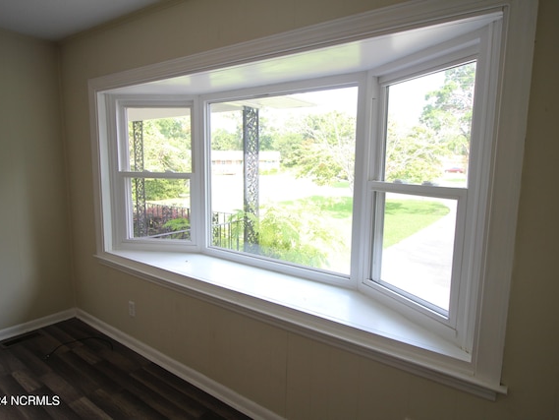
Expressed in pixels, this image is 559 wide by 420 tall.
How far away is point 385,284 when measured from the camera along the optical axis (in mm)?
1814

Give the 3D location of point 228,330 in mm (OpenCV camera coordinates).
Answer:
(-320, 754, 2023)

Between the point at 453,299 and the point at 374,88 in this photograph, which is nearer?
the point at 453,299

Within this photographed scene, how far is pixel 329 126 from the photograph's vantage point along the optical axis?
202 centimetres

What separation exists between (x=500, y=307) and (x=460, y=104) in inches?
33.4

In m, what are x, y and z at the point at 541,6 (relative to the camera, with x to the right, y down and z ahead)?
(0.83, -0.64, 0.99)

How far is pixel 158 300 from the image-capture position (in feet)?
7.95

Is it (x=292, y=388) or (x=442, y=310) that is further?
(x=292, y=388)

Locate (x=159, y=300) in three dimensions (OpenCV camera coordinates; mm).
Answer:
(-894, 676, 2416)

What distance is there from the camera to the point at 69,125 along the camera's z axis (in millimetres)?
2994

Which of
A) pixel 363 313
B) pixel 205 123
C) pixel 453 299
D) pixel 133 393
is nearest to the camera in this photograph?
pixel 453 299

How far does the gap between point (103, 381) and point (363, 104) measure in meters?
2.52

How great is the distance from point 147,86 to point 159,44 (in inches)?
14.2

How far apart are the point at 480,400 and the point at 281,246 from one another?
1.45 metres

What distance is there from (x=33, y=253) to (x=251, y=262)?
2.08m

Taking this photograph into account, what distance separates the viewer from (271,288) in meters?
2.01

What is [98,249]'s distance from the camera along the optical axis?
2884 mm

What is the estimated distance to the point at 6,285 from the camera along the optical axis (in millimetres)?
2827

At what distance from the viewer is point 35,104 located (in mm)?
2868

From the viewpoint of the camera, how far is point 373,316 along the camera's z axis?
1625 mm

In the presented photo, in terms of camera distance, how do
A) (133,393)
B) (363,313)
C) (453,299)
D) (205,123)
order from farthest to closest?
(205,123) > (133,393) > (363,313) > (453,299)

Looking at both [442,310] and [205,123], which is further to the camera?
[205,123]

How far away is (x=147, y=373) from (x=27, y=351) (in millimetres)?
1122
